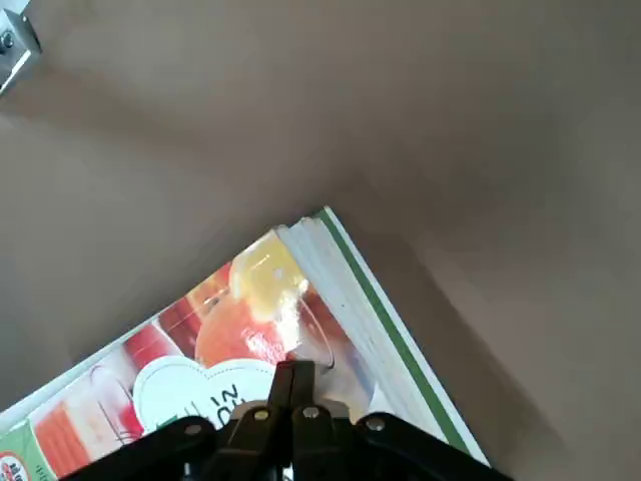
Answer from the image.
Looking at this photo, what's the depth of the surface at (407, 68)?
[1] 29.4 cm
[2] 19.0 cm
2
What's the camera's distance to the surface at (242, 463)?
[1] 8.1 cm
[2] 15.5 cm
1
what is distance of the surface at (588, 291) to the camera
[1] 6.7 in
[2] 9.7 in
1
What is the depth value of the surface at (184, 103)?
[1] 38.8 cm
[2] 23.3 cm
2
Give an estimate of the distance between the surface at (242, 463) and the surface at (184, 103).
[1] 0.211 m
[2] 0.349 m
1
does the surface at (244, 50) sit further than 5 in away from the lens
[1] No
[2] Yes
2
